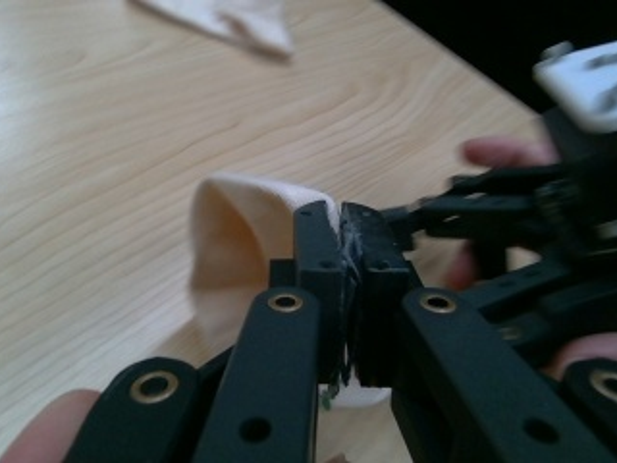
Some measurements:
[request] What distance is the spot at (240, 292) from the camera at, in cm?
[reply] 17.3
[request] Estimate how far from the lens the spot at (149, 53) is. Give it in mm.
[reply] 278
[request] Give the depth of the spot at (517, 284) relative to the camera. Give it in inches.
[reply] 5.8
